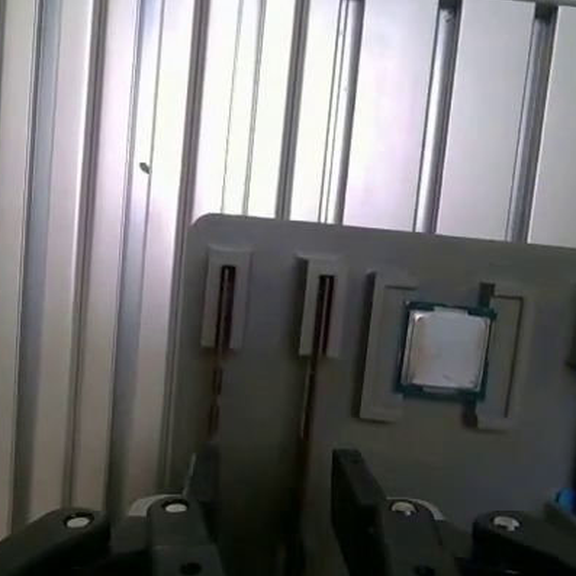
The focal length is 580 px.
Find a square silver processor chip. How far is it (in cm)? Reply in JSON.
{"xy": [444, 356], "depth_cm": 22.2}
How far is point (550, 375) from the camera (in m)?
0.234
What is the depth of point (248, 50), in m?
0.226
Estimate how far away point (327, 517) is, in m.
0.235
